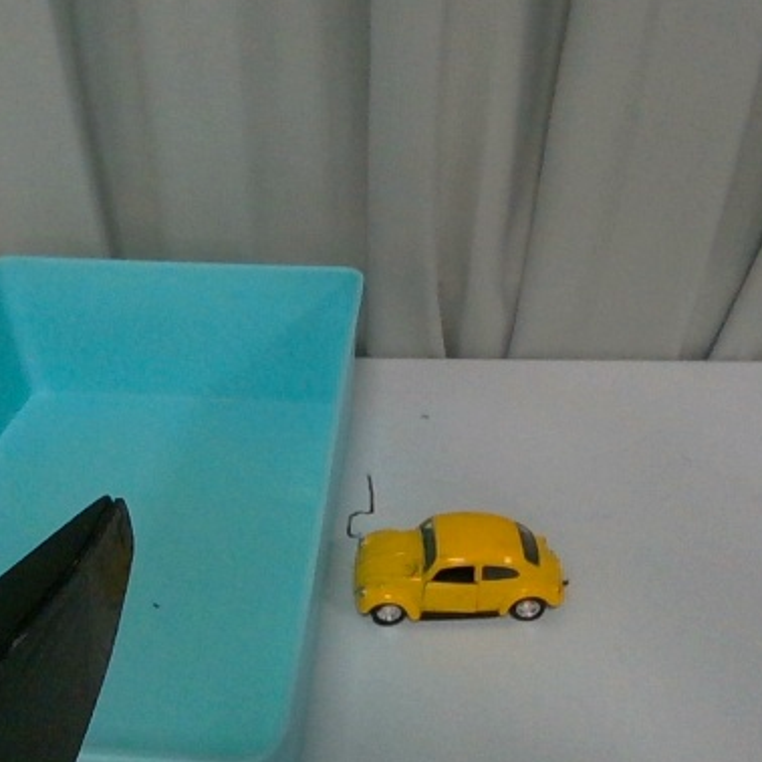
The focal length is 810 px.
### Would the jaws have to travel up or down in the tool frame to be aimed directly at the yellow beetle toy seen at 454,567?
down

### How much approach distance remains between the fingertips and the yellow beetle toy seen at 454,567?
20.2 centimeters

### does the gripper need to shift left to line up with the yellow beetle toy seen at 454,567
no

